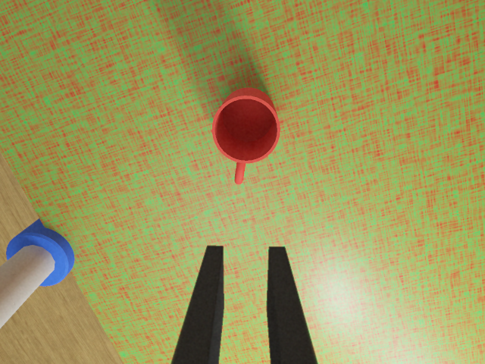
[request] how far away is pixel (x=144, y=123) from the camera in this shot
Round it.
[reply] 43 centimetres
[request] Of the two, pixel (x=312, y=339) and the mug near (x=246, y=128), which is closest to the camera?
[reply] the mug near (x=246, y=128)
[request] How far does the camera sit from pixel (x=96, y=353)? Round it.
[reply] 150 centimetres
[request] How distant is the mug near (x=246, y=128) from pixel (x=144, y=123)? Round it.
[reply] 13 centimetres
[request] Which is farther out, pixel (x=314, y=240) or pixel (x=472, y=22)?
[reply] pixel (x=314, y=240)
